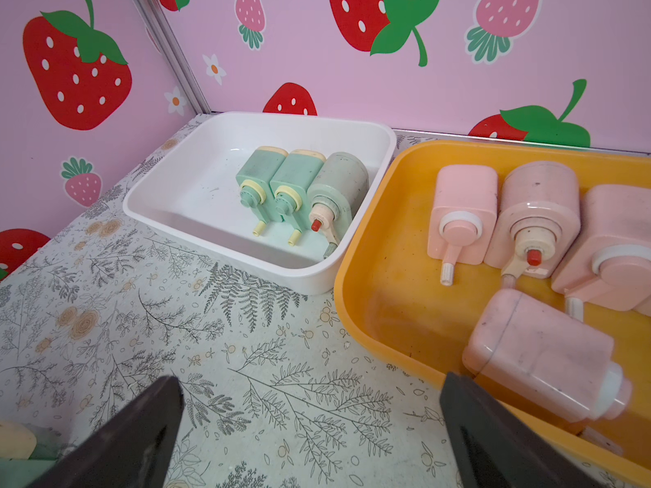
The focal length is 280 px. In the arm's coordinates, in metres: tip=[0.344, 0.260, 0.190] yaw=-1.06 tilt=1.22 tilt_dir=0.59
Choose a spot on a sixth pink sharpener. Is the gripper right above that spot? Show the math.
Sixth pink sharpener: at (463, 217)
Where the gripper would land: (357, 463)
Offset right in the picture ~ 0.118 m
Offset up in the picture ~ 0.154 m
Picture right, in the arm's axes = (cos(yaw), sin(yaw)) = (cos(-1.06), sin(-1.06)) = (0.489, -0.872)
Picture up, in the arm's axes = (-sin(yaw), cos(yaw)) = (0.872, 0.489)
Move = offset right * picture right + offset up * picture up = 0.118 * (0.489, -0.872) + 0.154 * (0.872, 0.489) = (0.192, -0.028) m
Goal = tip + move = (0.344, 0.260) + (0.192, -0.028) = (0.536, 0.232) m
Distance to move = sqrt(0.192**2 + (-0.028)**2) = 0.194 m
Lined up (within 0.02 m)? 0.194 >= 0.02, so no
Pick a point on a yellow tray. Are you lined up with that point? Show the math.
Yellow tray: at (408, 318)
Where the gripper would land: (357, 463)
Offset right in the picture ~ 0.064 m
Offset up in the picture ~ 0.108 m
Picture right, in the arm's axes = (cos(yaw), sin(yaw)) = (cos(-1.06), sin(-1.06)) = (0.489, -0.872)
Picture up, in the arm's axes = (-sin(yaw), cos(yaw)) = (0.872, 0.489)
Move = offset right * picture right + offset up * picture up = 0.064 * (0.489, -0.872) + 0.108 * (0.872, 0.489) = (0.125, -0.003) m
Goal = tip + move = (0.344, 0.260) + (0.125, -0.003) = (0.469, 0.257) m
Distance to move = sqrt(0.125**2 + (-0.003)**2) = 0.125 m
Lined up (within 0.02 m)? 0.125 >= 0.02, so no
